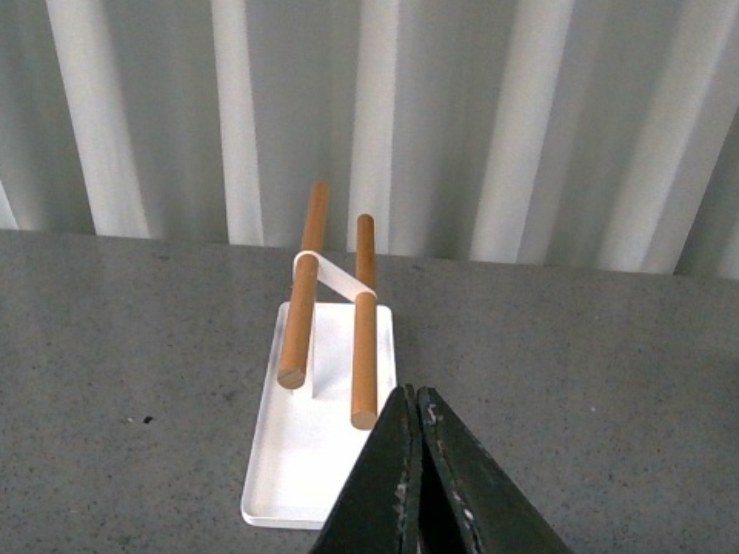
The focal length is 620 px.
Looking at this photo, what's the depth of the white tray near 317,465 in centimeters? The white tray near 317,465 sits 43.6 centimeters from the camera.
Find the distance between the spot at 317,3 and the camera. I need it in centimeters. From where the picture was taken, the spot at 317,3 is about 59.5 centimeters away.
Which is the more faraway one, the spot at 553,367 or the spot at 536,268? Measured from the camera, the farther of the spot at 553,367 and the spot at 536,268 is the spot at 536,268.
